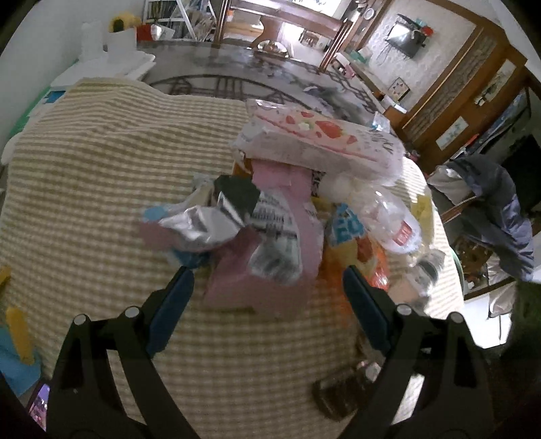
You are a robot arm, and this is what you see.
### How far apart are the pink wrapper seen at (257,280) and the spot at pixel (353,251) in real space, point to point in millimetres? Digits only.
85

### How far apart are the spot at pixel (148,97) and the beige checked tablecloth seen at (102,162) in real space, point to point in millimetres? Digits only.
130

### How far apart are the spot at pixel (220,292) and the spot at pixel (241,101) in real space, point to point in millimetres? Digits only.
287

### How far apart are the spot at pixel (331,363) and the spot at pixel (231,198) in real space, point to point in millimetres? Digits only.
182

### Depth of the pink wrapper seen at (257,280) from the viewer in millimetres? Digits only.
121

